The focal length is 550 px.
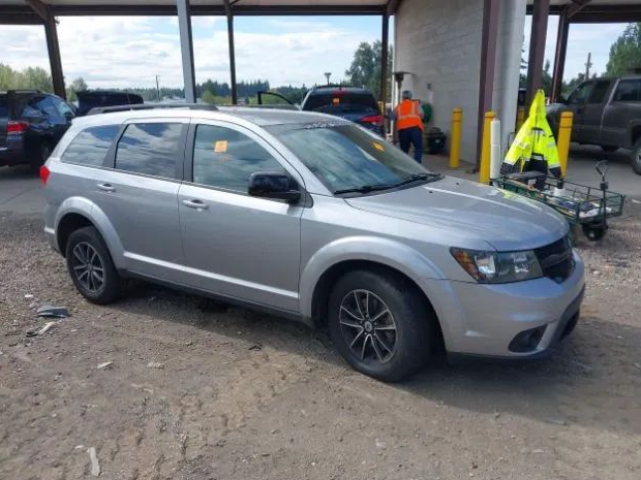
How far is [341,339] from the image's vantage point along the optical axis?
3.69 metres

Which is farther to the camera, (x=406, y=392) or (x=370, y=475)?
(x=406, y=392)

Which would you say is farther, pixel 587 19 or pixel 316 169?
pixel 587 19

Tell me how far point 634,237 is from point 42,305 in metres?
6.64

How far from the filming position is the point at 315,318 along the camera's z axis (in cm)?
377

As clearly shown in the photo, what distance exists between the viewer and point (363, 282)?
3.44 meters

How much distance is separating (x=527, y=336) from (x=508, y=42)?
9394 mm

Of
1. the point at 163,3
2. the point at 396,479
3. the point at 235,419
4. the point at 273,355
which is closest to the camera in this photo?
the point at 396,479

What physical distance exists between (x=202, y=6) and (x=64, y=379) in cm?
1797

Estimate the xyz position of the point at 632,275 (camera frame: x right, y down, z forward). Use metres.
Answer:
(3.13, 0.35, 5.54)

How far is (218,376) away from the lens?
372cm

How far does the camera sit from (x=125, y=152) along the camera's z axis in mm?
4649

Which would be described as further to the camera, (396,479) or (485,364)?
(485,364)

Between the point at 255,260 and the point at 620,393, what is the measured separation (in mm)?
2500

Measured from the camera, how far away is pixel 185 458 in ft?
9.49

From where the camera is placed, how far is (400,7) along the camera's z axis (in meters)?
19.2

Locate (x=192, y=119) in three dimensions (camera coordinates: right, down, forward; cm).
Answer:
(-99, -94, 428)

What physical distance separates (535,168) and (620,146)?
605 cm

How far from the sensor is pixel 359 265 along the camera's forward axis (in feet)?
11.6

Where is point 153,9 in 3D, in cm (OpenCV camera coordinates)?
(-572, -790, 1888)

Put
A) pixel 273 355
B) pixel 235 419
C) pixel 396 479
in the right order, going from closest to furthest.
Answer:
pixel 396 479 → pixel 235 419 → pixel 273 355

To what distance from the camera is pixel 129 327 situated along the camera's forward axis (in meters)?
4.54

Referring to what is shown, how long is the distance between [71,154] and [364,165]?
278cm
